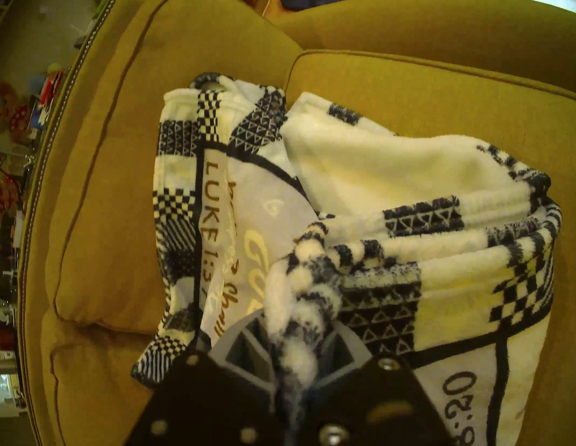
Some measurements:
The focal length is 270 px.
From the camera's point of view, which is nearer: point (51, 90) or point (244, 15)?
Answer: point (244, 15)
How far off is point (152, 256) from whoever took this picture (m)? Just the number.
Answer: 0.404
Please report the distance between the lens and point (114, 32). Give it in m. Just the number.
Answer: 0.457
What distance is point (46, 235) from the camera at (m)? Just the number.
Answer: 0.462
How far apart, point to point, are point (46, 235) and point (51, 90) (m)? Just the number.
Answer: 0.955
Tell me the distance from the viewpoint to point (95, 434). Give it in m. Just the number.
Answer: 0.400
